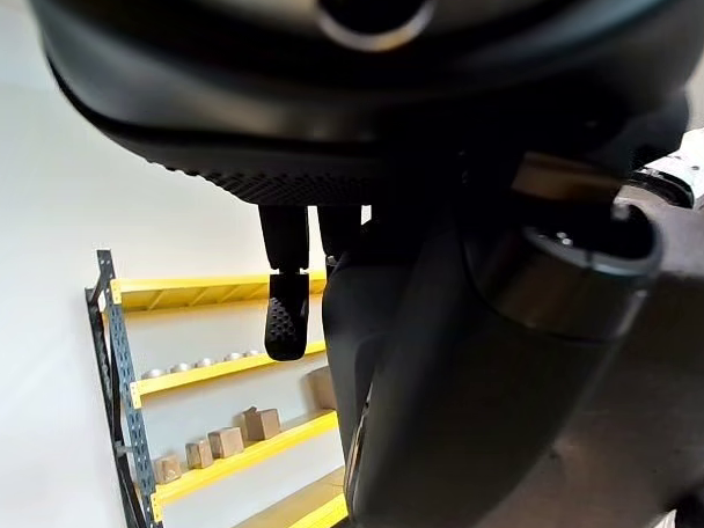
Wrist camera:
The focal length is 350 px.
Q1. How far is point <382, 268> from me, looking through this camera? (in centimeters)
A1. 8.8

Q2. How far does the camera sit from point <473, 413>? (in centimeters)
A2. 6.3

Q3. Does point <359, 462> or point <500, 321> sit farther from the camera?
A3. point <359, 462>

Q4. Find the real distance, not the image one, between point <382, 268> and point <500, 321>. (in centimeters)
A4. 3.9

Q5. Which object lies further away from the lens, point <364, 176> or point <273, 336>?
A5. point <273, 336>

